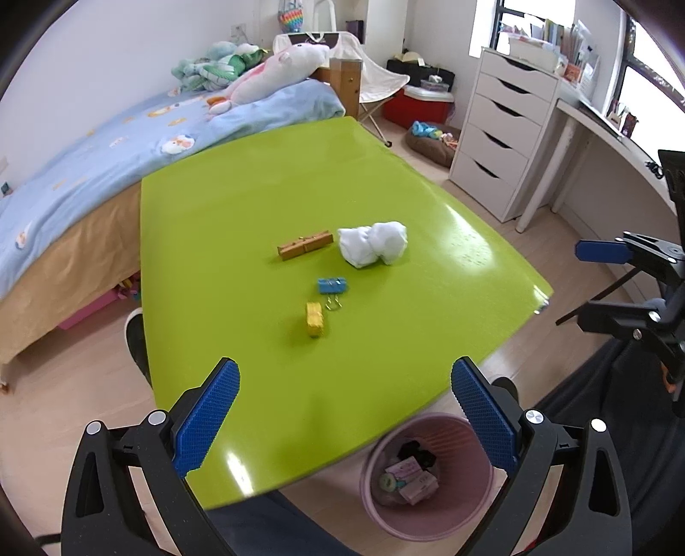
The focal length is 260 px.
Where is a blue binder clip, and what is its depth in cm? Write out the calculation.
Location: (329, 286)
Edge pixels: (332, 278), (334, 310)
Apparent size = √((334 − 332)² + (310 − 278)²) = 32 px
Actual size ≈ 3.0 cm
Depth = focal length × actual size ÷ apparent size = 260 × 3.0 ÷ 32 = 24.4 cm
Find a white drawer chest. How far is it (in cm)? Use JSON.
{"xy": [514, 97], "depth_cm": 60.5}
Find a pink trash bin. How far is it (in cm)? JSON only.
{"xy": [467, 474], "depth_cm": 34.9}
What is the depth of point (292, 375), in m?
0.205
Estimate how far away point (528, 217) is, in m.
0.869
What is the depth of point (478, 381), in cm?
8.7
